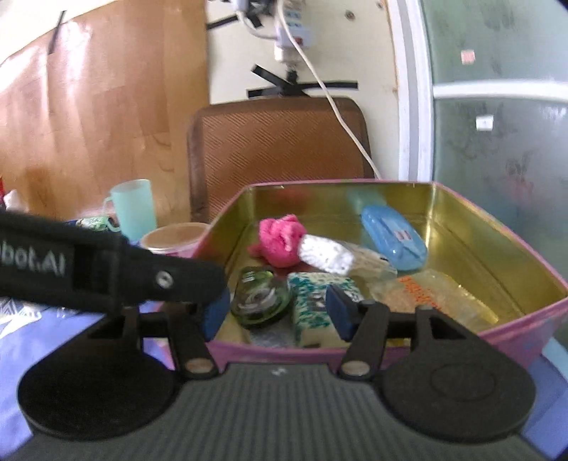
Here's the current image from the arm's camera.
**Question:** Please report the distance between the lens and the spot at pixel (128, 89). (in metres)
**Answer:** Looks like 0.432 m.

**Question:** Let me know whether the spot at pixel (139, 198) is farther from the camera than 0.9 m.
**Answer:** no

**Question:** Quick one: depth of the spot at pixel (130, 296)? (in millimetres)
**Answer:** Roughly 67 mm.

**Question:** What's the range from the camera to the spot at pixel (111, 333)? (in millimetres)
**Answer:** Approximately 68 mm.

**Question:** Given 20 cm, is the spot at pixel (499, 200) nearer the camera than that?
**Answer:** no

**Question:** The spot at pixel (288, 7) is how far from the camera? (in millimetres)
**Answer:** Close to 373 mm.

